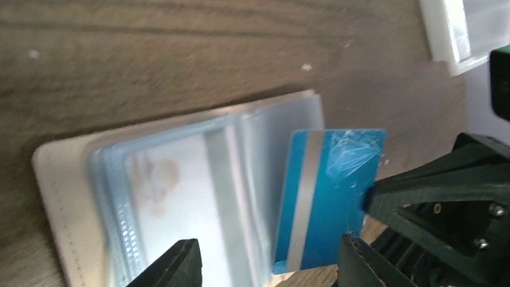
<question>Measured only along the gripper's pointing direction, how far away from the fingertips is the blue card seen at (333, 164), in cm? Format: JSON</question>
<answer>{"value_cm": 7.2}</answer>
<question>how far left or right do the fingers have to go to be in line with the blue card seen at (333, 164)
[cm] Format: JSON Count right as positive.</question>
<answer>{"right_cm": 3.2}</answer>
